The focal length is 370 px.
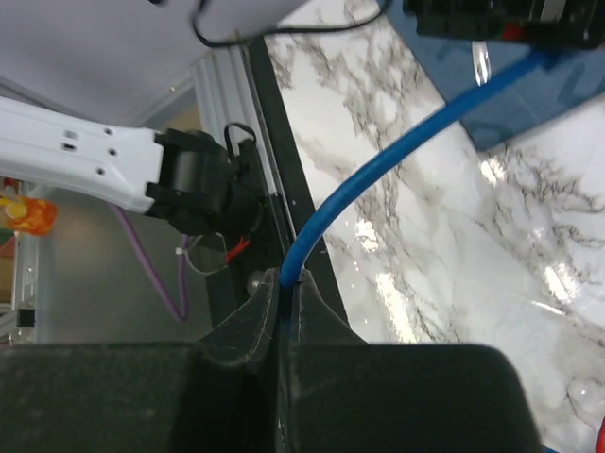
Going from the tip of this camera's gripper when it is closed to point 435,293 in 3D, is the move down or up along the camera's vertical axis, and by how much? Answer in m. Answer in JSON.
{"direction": "down", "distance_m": 0.037}

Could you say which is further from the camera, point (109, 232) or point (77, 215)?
point (77, 215)

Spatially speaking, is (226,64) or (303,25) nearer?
(303,25)

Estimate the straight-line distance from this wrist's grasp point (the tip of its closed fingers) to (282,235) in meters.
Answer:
0.272

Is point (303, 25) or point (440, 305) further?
point (303, 25)

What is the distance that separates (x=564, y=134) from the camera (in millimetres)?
305

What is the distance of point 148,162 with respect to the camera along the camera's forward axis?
1.019 ft

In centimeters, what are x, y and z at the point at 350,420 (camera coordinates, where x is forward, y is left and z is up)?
(3.0, -0.4, -1.5)

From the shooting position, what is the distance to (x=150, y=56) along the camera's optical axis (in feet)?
1.796

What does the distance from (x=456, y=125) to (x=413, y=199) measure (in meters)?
0.081

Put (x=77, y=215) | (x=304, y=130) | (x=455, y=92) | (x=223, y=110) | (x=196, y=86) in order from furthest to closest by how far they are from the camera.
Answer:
(x=77, y=215) > (x=196, y=86) > (x=223, y=110) > (x=304, y=130) > (x=455, y=92)

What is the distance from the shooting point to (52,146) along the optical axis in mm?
274

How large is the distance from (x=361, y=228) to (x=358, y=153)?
0.277 feet

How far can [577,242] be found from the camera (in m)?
0.283

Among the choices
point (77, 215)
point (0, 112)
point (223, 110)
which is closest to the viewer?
point (0, 112)

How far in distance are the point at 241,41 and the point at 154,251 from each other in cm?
33.1

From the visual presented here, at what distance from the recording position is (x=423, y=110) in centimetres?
37.3

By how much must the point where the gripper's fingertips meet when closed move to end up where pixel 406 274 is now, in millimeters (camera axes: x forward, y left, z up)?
(194, -99, -23)

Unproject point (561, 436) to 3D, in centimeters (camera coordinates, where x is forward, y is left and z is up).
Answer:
(26.1, -18.3, -14.8)

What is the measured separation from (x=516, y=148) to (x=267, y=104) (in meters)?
0.303

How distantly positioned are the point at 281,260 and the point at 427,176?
0.175m

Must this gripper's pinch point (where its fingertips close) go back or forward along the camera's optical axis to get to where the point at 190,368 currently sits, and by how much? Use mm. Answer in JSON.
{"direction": "back", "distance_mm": 113}

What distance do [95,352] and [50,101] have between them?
68.9cm

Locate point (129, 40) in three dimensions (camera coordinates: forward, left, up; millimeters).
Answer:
(517, 246, 265)

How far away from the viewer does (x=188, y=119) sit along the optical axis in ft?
1.826

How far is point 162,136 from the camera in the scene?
323 millimetres

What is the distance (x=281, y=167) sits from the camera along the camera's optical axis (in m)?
0.453
